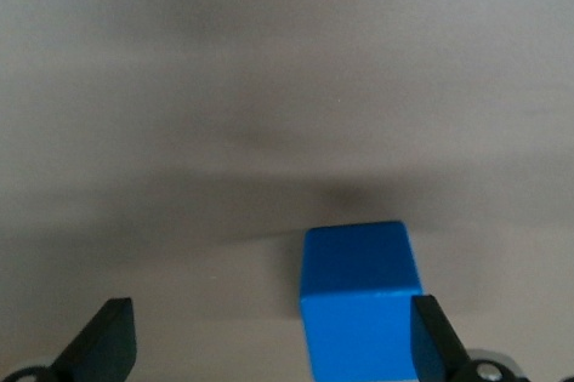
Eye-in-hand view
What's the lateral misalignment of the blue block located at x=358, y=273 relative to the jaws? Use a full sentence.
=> The arm's lateral step to align the jaws with the blue block located at x=358, y=273 is 3.4 cm right.
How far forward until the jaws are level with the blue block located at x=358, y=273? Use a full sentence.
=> The fingertips would draw level with the blue block located at x=358, y=273 after a forward move of 3.1 cm.
